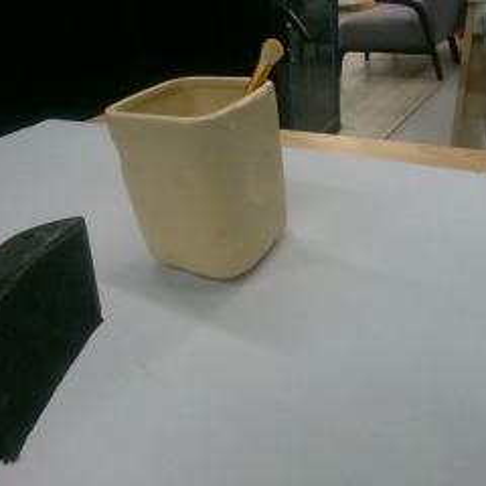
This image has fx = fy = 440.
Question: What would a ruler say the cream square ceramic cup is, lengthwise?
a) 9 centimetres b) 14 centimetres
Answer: b

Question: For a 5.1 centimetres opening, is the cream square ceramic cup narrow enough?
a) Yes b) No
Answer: b

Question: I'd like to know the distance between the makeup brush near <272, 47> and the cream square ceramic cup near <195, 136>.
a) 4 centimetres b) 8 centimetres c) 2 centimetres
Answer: b

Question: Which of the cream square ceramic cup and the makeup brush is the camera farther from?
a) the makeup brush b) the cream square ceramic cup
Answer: a

